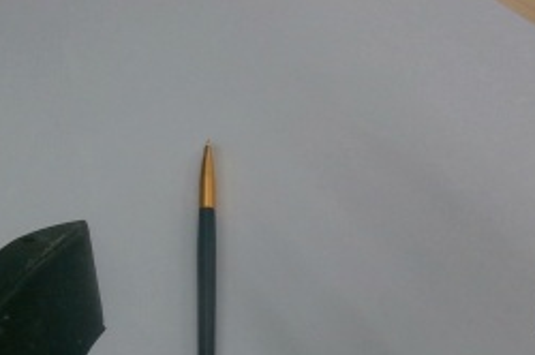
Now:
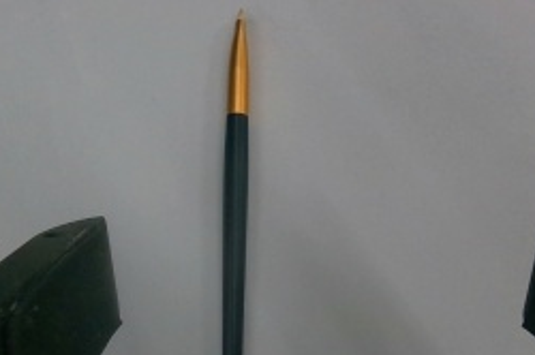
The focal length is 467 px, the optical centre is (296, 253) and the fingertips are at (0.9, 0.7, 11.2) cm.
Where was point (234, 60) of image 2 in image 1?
[203, 172]
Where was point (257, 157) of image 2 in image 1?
[223, 237]
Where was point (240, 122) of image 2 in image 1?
[209, 213]
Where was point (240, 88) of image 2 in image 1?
[209, 190]
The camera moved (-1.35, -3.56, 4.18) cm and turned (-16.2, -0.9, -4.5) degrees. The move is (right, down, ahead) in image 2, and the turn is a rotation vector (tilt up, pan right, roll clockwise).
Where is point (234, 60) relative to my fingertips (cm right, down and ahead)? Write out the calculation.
In image 1: (203, 172)
Lens distortion: small
With the camera's turn undone = (203, 172) rotated by (16.2, 0.9, 4.5) degrees = (215, 18)
Parallax in y = 18 - 60 = -42 px
Pixels from centre = 18 - 253 = -235 px
Depth = (focal length * move down - pixels from centre * move ahead) / parallax = (467 * (-3.56) - (-235) * 4.18) / (-42) = (-1662.52 - (-982.3)) / (-42) = -680.22 / (-42) = 16.2 cm
Right of the camera = (x - centre x) * depth / focal length = (234 - 296) * 16.2 / 467 = -2.2 cm
Down from the camera = (y - centre y) * depth / focal length = (60 - 253) * 16.2 / 467 = -6.7 cm
Offset = (right, down, depth) - fingertips = (-2.2, -6.7, 16.2) - (0.9, 0.7, 11.2) = (-3.1, -7.4, 5.0) cm
Would closing now pinch that exact spot? no
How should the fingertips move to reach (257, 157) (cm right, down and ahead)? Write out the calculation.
In image 1: (223, 237)
Lens distortion: small
With the camera's turn undone = (223, 237) rotated by (16.2, 0.9, 4.5) degrees = (234, 94)
Parallax in y = 94 - 157 = -63 px
Pixels from centre = 94 - 253 = -159 px
Depth = (focal length * move down - pixels from centre * move ahead) / parallax = (467 * (-3.56) - (-159) * 4.18) / (-63) = (-1662.52 - (-664.62)) / (-63) = -997.9 / (-63) = 15.8 cm
Right of the camera = (x - centre x) * depth / focal length = (257 - 296) * 15.8 / 467 = -1.3 cm
Down from the camera = (y - centre y) * depth / focal length = (157 - 253) * 15.8 / 467 = -3.2 cm
Offset = (right, down, depth) - fingertips = (-1.3, -3.2, 15.8) - (0.9, 0.7, 11.2) = (-2.2, -3.9, 4.6) cm
Would closing now pinch that exact spot? no
